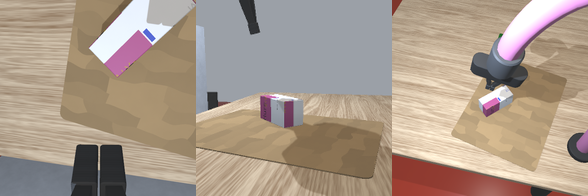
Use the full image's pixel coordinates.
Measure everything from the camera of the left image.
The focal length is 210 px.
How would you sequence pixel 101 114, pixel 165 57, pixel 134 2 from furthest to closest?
pixel 101 114
pixel 165 57
pixel 134 2

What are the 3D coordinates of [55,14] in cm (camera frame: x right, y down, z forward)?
(-5.8, -11.2, 28.1)

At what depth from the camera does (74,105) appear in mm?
320

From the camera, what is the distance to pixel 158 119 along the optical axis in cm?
29.6

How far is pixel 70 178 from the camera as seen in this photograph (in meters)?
0.733

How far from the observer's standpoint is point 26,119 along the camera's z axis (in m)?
0.353

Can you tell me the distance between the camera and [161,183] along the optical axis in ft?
2.313

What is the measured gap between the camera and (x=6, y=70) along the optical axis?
329mm

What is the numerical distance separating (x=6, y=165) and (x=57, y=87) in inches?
24.57

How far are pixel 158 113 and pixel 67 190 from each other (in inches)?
20.08

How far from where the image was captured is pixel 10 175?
0.748 m

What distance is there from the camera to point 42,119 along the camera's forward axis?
1.132ft

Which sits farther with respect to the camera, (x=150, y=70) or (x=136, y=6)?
(x=150, y=70)

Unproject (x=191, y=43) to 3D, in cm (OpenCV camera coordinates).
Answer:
(11.4, -6.7, 25.2)

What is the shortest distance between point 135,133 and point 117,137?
1.18 inches

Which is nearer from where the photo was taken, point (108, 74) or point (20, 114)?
point (108, 74)

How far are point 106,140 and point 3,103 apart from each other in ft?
0.596
